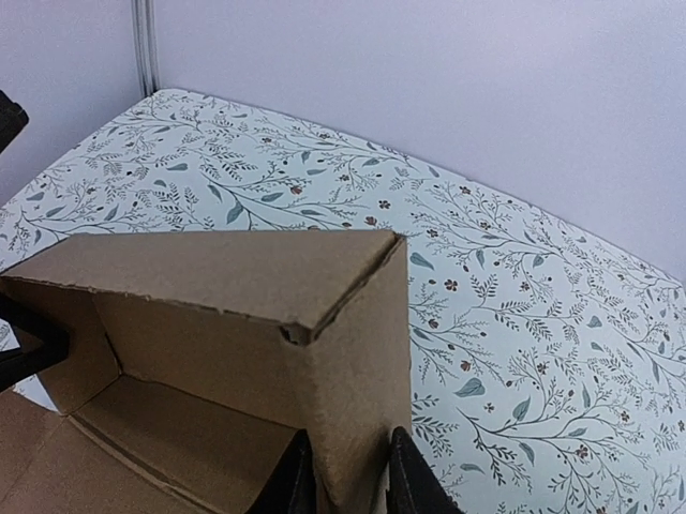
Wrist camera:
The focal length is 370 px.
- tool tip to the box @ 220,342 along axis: 5.4 cm.
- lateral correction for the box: Left.
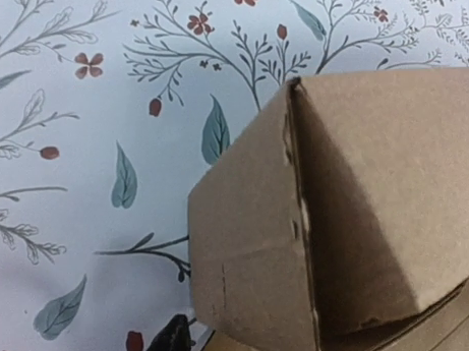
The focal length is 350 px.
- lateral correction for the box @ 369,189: Right.
